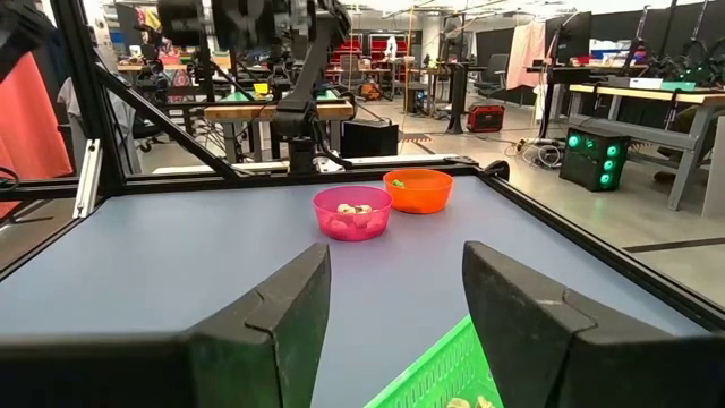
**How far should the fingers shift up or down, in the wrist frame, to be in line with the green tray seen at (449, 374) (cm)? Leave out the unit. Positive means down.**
14.6

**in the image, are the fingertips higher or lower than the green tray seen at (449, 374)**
higher

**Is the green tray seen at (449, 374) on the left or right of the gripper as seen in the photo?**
right

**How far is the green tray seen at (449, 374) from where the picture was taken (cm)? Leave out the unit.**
25.7

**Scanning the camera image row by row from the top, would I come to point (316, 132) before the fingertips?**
yes

